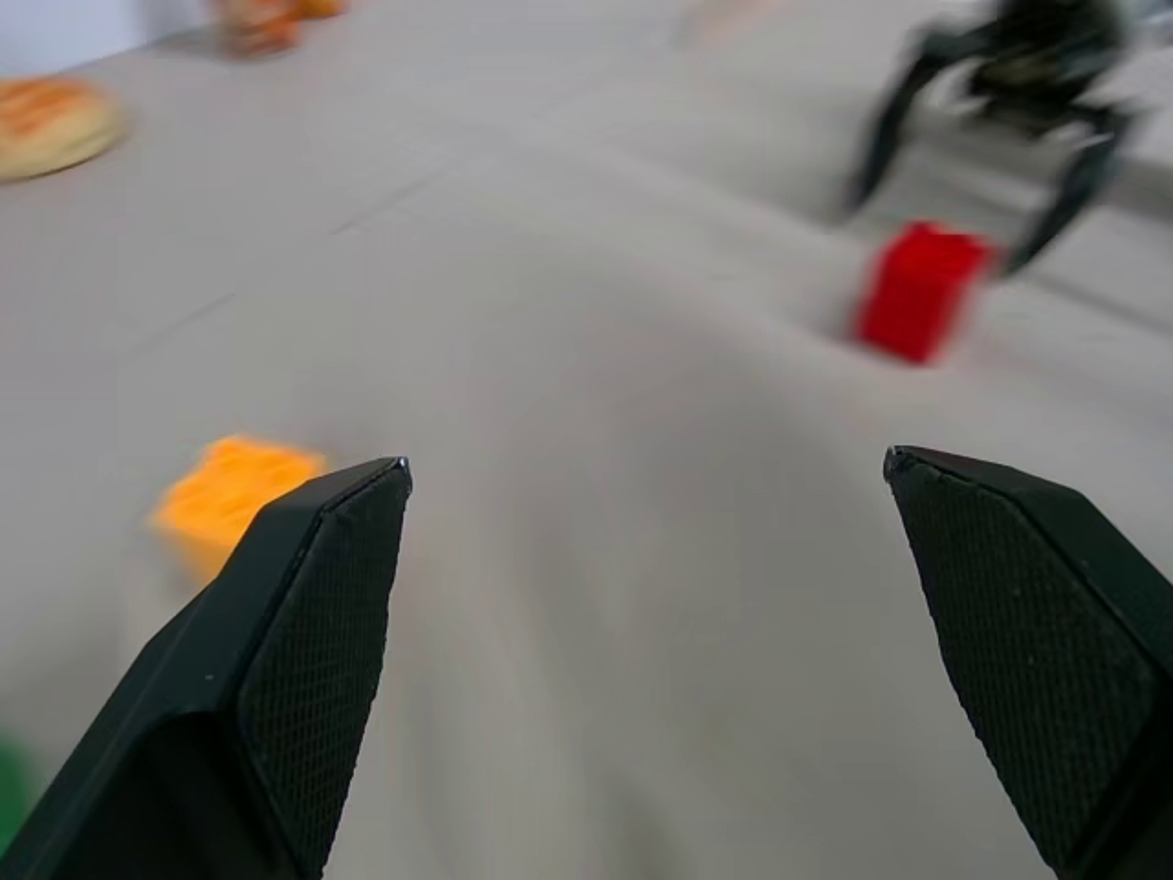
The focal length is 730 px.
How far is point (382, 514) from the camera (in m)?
0.089
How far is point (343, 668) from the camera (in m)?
0.074
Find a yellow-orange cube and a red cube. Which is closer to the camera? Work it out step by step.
Yellow-orange cube: at (206, 512), depth ≈ 18.6 cm
Red cube: at (930, 266), depth ≈ 25.5 cm
Compare the depths: 18.6 < 25.5
Closer to the camera: yellow-orange cube
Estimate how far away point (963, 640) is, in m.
0.082
